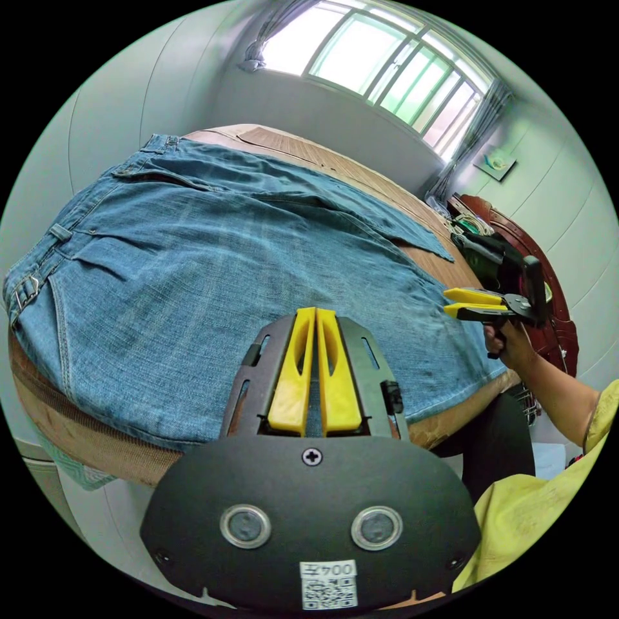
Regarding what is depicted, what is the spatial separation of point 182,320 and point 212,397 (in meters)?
0.062

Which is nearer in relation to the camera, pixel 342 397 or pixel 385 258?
pixel 342 397

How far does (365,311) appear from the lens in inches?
8.29

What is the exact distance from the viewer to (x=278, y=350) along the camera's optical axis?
0.293 feet

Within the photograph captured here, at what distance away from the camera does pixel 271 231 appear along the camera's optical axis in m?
0.220

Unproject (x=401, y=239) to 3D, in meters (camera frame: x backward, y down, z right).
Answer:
(-0.404, -0.193, 0.227)

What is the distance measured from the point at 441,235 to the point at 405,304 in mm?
912

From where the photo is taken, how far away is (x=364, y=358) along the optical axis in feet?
0.285

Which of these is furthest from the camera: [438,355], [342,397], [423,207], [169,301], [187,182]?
[423,207]

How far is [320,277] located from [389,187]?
43.66 inches

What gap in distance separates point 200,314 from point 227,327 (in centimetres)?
2.4

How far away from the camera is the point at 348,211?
30.3 cm

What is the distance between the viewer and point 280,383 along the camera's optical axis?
0.075 m

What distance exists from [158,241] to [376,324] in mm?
249

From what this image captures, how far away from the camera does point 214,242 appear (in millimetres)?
168

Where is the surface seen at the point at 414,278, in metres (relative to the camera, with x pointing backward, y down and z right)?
(-0.318, -0.074, 0.201)

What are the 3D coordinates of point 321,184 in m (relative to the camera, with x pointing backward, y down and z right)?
(-0.411, -0.351, 0.026)

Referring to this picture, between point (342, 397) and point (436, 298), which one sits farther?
point (436, 298)

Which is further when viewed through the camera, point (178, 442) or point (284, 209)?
point (284, 209)

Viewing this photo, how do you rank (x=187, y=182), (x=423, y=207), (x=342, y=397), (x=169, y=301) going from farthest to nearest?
(x=423, y=207) > (x=187, y=182) > (x=169, y=301) > (x=342, y=397)

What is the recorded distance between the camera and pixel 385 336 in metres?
0.204

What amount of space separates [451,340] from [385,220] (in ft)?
1.118

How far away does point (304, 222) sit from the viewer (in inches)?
10.17
